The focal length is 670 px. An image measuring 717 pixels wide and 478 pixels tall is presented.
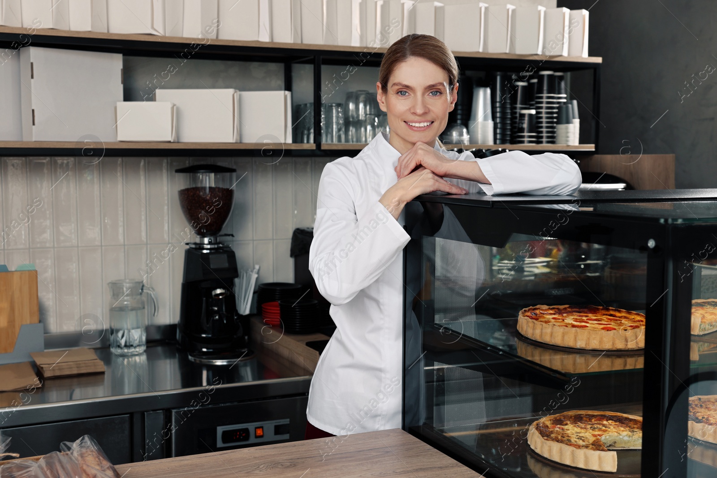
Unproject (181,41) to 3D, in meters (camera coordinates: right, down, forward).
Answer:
(-0.60, -0.67, 2.27)

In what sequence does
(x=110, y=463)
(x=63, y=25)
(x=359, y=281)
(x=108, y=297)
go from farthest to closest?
(x=108, y=297) > (x=63, y=25) > (x=359, y=281) > (x=110, y=463)

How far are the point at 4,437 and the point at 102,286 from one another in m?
0.84

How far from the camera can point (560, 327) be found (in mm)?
969

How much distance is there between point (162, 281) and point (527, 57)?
173 centimetres

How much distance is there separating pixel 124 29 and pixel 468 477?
1.87 m

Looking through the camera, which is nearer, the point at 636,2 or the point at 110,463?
the point at 110,463

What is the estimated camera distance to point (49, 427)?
1936 millimetres

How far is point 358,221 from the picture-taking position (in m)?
1.24

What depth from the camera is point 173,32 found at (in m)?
2.30

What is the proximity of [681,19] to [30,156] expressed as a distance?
2.60 m

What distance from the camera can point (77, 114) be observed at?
7.30ft

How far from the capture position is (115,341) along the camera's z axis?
2496 millimetres

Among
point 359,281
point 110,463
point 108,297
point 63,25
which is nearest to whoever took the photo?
point 110,463

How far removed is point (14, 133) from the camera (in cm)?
229

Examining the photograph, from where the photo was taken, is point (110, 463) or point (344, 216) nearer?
point (110, 463)

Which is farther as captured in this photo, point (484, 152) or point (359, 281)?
point (484, 152)

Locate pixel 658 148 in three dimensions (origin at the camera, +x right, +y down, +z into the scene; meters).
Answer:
(1.30, -0.39, 2.92)

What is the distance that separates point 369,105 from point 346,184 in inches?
46.5

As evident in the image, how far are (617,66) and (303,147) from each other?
1.66m

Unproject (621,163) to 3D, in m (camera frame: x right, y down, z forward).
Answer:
(1.12, -0.32, 2.85)

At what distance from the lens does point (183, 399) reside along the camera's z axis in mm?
2078

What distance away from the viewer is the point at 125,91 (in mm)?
2541
